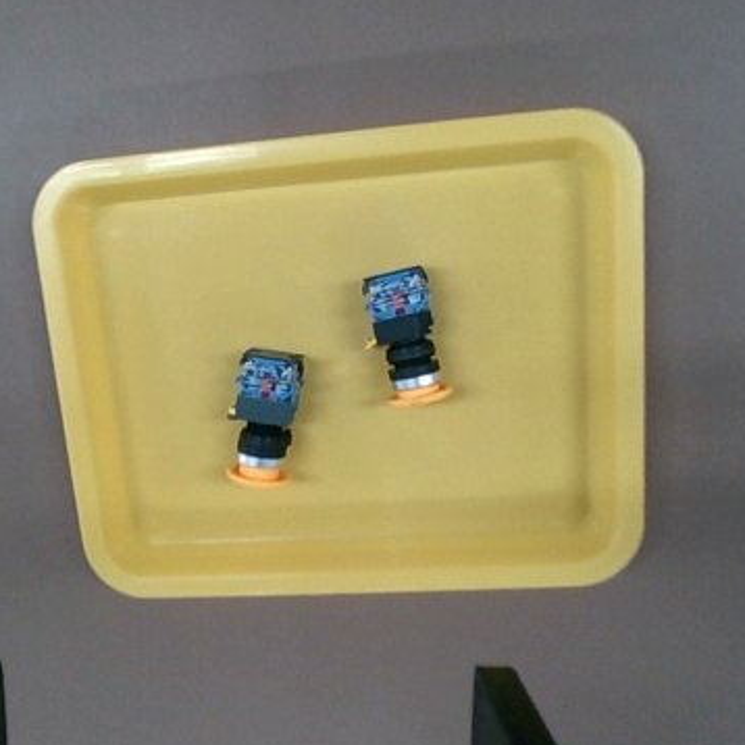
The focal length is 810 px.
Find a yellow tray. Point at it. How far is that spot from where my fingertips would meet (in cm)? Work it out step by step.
Where the fingertips would meet: at (247, 687), depth ~ 16.4 cm
Yellow tray: at (182, 261), depth ~ 48.2 cm
Forward = object depth - fingertip depth = 48.2 - 16.4 = 31.8 cm
Right of the fingertips ~ -6.0 cm
Down from the fingertips ~ -13.9 cm
Total distance = sqrt(forward**2 + right**2 + down**2) = sqrt(31.8**2 + (-6.0)**2 + (-13.9)**2) = 35.2 cm
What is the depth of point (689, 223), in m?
0.439
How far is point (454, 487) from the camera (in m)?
0.491
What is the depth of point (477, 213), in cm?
45.3
